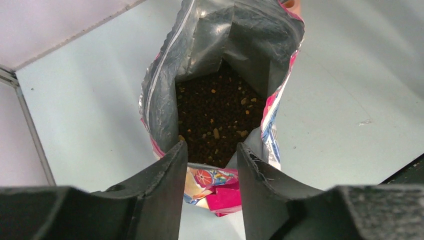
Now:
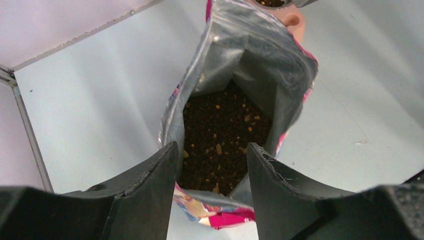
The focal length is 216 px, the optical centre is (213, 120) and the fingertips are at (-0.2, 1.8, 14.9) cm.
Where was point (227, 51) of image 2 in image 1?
[215, 27]
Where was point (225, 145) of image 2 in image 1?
[223, 130]
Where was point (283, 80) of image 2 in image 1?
[274, 52]
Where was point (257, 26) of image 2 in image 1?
out of view
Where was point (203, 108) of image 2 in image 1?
[199, 92]
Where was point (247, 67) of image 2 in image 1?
[238, 45]
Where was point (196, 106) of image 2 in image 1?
[191, 91]
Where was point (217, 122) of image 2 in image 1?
[214, 106]
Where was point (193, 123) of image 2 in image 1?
[189, 108]
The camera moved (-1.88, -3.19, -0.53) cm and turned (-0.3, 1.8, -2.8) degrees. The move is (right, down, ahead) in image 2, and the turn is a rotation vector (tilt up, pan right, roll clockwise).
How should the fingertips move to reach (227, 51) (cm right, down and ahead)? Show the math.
Same point in image 1: (215, 27)
Lens distortion: small
With the camera's turn undone = (215, 27) rotated by (0.3, -1.8, 2.8) degrees = (213, 26)
Shift in y = 26 - 51 = -25 px
Pixels from centre = 26 - 120 = -94 px
Depth = (focal length * move down - pixels from centre * move ahead) / shift = (216 * (-3.19) - (-94) * (-0.53)) / (-25) = (-689.04 - 49.82) / (-25) = -738.86 / (-25) = 29.6 cm
Right of the camera = (x - centre x) * depth / focal length = (227 - 213) * 29.6 / 216 = 1.9 cm
Down from the camera = (y - centre y) * depth / focal length = (51 - 120) * 29.6 / 216 = -9.5 cm
From the fingertips = (right, down, depth) - fingertips = (1.9, -9.5, 29.6) - (-0.2, 1.8, 14.9) = (2.1, -11.3, 14.7) cm
Between the fingers? no
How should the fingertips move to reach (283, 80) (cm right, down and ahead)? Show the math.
Same point in image 1: (274, 52)
Lens distortion: small
With the camera's turn undone = (274, 52) rotated by (0.3, -1.8, 2.8) degrees = (270, 54)
Shift in y = 54 - 80 = -26 px
Pixels from centre = 54 - 120 = -66 px
Depth = (focal length * move down - pixels from centre * move ahead) / shift = (216 * (-3.19) - (-66) * (-0.53)) / (-26) = (-689.04 - 34.98) / (-26) = -724.02 / (-26) = 27.8 cm
Right of the camera = (x - centre x) * depth / focal length = (283 - 213) * 27.8 / 216 = 9.0 cm
Down from the camera = (y - centre y) * depth / focal length = (80 - 120) * 27.8 / 216 = -5.1 cm
From the fingertips = (right, down, depth) - fingertips = (9.0, -5.1, 27.8) - (-0.2, 1.8, 14.9) = (9.2, -6.9, 12.9) cm
Between the fingers? no
